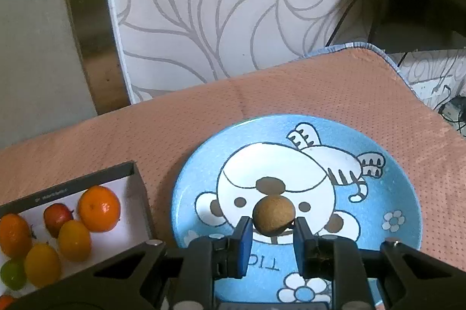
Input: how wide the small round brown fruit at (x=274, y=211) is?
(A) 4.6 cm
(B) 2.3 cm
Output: B
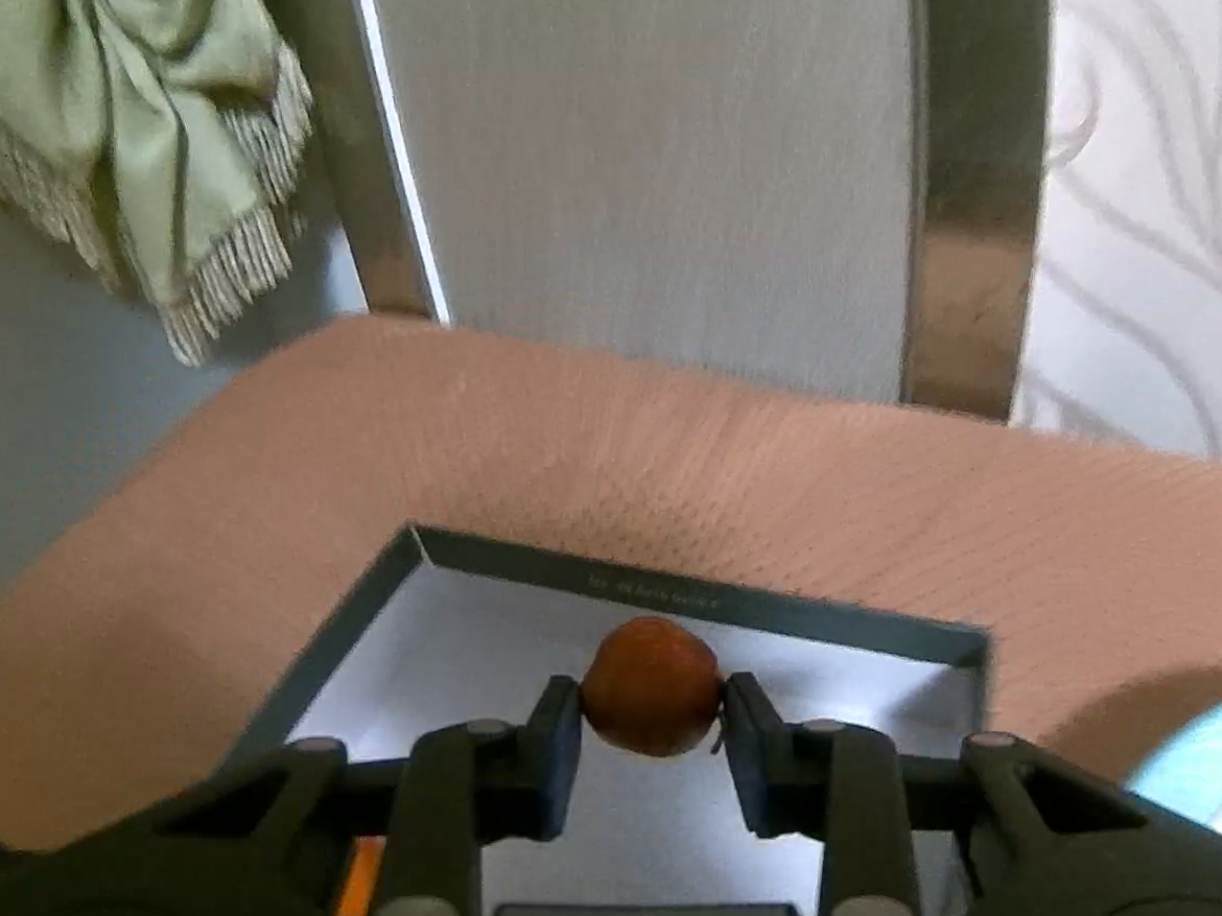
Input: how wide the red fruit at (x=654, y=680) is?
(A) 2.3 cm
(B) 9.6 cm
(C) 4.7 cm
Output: A
